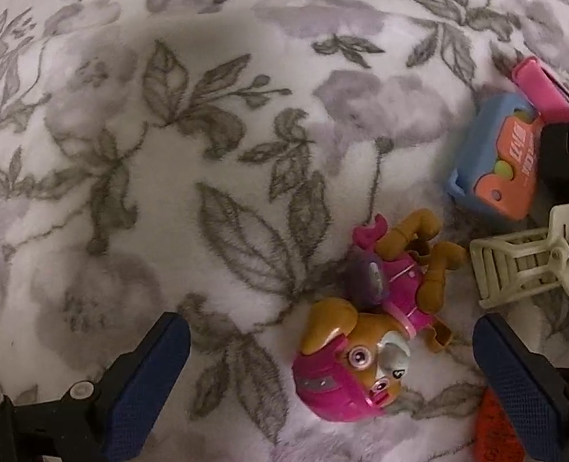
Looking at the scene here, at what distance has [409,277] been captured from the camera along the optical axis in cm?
11.6

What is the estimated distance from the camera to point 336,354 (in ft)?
0.34

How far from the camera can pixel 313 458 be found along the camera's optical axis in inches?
4.81

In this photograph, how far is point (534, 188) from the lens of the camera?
127 mm

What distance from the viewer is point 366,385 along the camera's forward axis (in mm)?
100

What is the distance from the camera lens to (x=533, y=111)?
5.37 inches

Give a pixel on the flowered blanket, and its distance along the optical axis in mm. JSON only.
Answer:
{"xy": [157, 109], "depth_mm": 158}

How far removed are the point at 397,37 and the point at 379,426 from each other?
18.9cm

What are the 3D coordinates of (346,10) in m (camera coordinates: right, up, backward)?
(0.030, 0.118, -0.162)

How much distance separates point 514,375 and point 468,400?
0.203 ft

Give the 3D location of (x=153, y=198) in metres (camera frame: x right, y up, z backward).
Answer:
(-0.058, 0.014, -0.148)

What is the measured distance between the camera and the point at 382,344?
0.10 meters

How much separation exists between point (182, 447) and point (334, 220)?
0.12 metres

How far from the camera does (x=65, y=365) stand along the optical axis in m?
0.13

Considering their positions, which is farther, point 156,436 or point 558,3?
point 558,3

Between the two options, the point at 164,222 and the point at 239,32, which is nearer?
the point at 164,222

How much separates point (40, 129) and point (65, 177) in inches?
1.60

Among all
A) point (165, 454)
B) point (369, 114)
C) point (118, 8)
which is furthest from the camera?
point (118, 8)
